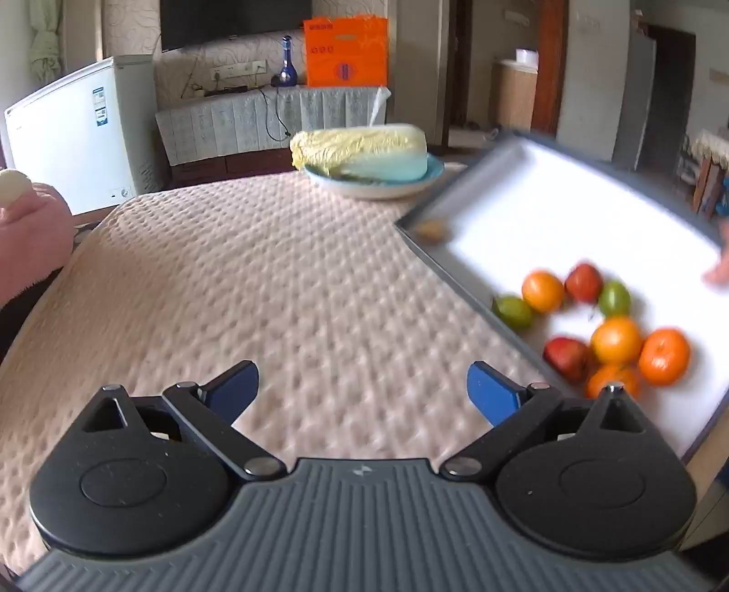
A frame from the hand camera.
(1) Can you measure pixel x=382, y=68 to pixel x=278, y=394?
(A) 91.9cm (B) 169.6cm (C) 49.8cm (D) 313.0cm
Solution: B
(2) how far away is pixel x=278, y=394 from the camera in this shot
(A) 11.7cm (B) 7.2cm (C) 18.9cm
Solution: C
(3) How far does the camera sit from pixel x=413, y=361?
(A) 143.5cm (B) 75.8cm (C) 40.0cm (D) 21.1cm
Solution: D
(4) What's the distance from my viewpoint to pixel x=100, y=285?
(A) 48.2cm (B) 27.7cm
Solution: B
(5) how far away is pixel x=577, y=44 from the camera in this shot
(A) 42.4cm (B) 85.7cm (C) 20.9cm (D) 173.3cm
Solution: D
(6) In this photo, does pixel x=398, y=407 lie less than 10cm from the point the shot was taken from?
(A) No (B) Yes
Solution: A
